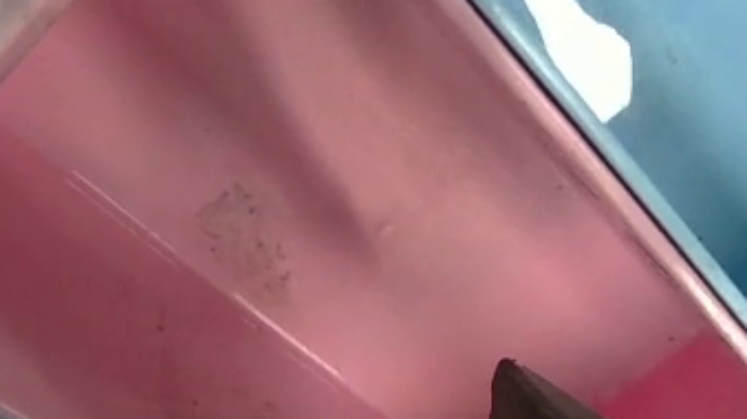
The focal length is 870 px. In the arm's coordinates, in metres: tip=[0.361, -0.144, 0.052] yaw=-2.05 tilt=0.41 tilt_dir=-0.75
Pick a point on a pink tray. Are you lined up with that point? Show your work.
Pink tray: pixel (305, 298)
Going straight down, the gripper lands at: (265, 292)
Gap right in the image ≈ 0.009 m
Gap up in the image ≈ -0.002 m
Image right, in the arm's axes = (cos(yaw), sin(yaw)) = (cos(-2.05), sin(-2.05)) = (-0.461, -0.887)
Image up, in the arm's axes = (-sin(yaw), cos(yaw)) = (0.887, -0.461)
Move = gap right · image right + gap up · image up = 0.009 · (-0.461, -0.887) + (-0.002) · (0.887, -0.461) = (-0.006, -0.007) m
New position = tip + move = (0.361, -0.144) + (-0.006, -0.007) = (0.355, -0.151) m
Distance to move = √((-0.006)² + (-0.007)²) = 0.009 m
Lined up (within 0.02 m)? 0.009 < 0.02, so yes
